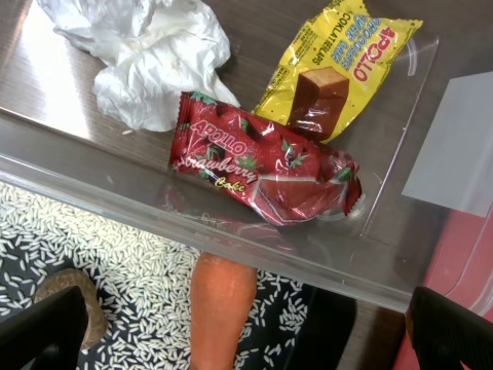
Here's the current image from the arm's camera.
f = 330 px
1. To get the tool pointing straight at the yellow wrapper at [344, 49], which way do I go and by how much?
1) 5.3 cm left; 5.9 cm up
2) 5.3 cm left; 5.9 cm down
3) 5.3 cm right; 5.9 cm up
4) 5.3 cm right; 5.9 cm down
3
2. In the left-right direction, how far is the red wrapper at [285, 174] from the fingers?
1) 2.0 cm left
2) 2.0 cm right
2
3. Guess how far the yellow wrapper at [344, 49] is from the lens.
1) 5.8 cm
2) 10.4 cm
3) 3.3 cm
4) 18.5 cm
4
4. How far is it, along the gripper's heading, from the fingertips to the red wrapper at [285, 174]?
1) 28.7 cm
2) 16.9 cm
3) 10.0 cm
3
